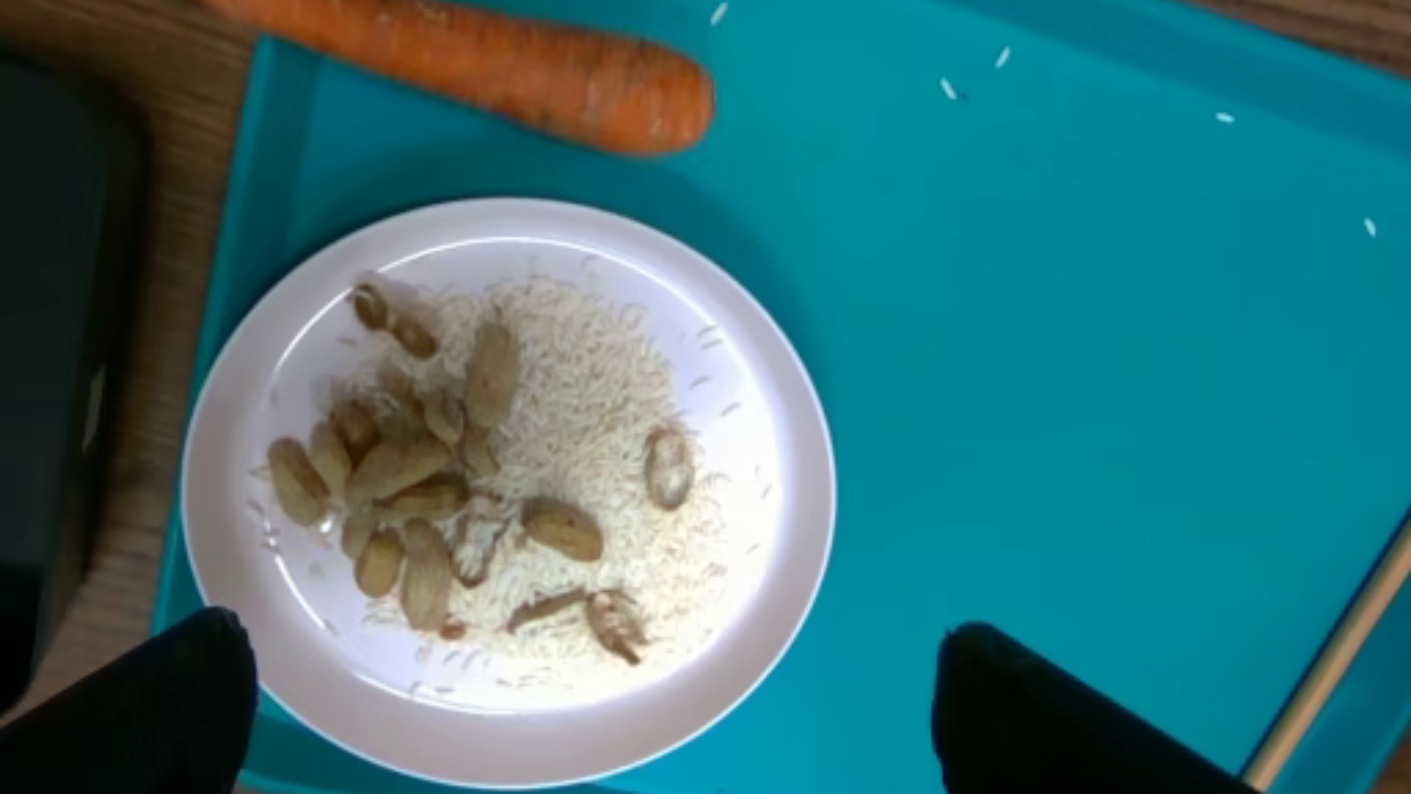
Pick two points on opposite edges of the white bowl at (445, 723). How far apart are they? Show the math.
Physical size ≈ 18.5 cm
Edges: (183, 493), (833, 493)
Apparent size = 833 − 183 = 650 px
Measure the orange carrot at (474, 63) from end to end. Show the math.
Physical size ≈ 12.1 cm
Edges: (219, 13), (711, 111)
Apparent size = √((711 − 219)² + (111 − 13)²) = 502 px
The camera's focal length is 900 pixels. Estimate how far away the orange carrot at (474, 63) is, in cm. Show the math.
Distance from the camera = focal length × physical size / apparent size = 900 × 12.1 / 502 = 21.7 cm
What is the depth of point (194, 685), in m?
0.082
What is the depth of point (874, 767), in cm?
31.6
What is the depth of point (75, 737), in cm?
6.6
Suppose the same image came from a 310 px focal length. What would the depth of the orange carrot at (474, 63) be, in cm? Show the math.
Distance from the camera = focal length × physical size / apparent size = 310 × 12.1 / 502 = 7.5 cm
